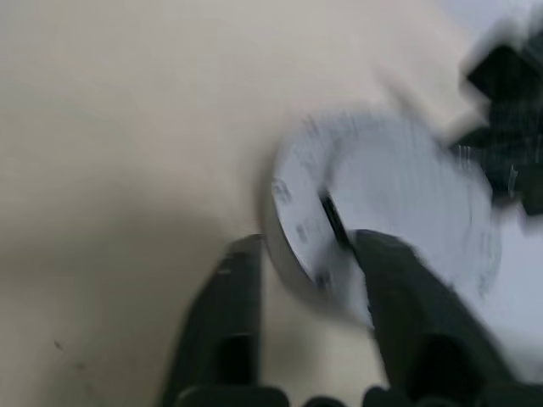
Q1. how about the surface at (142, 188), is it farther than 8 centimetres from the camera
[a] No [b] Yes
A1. [b]

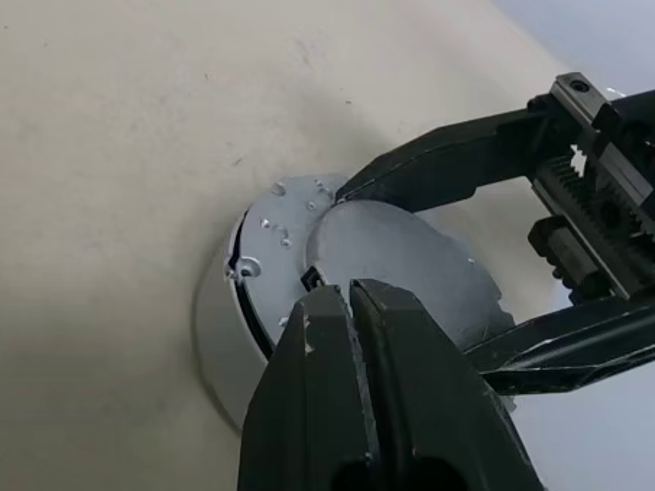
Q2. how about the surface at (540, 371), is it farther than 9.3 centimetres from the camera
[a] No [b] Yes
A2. [b]

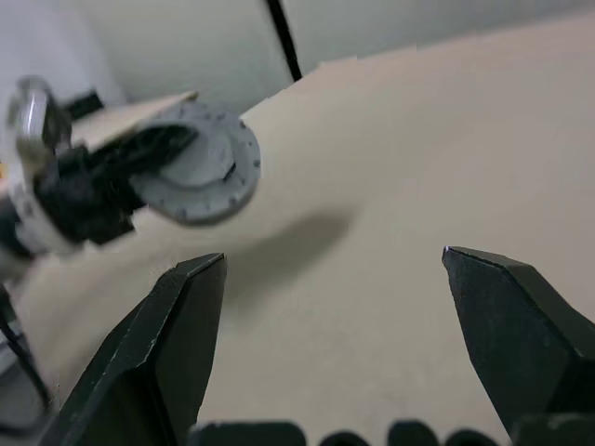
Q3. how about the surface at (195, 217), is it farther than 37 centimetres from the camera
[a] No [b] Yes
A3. [a]

